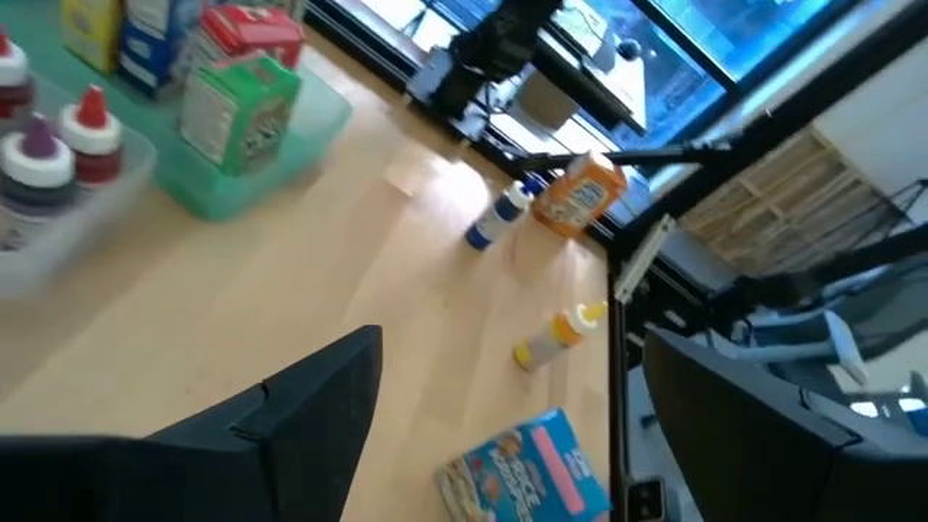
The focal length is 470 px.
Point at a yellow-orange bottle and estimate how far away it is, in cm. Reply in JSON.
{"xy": [574, 321], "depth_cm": 46.3}
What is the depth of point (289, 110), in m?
0.39
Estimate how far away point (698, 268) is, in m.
3.33
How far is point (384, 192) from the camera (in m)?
0.55
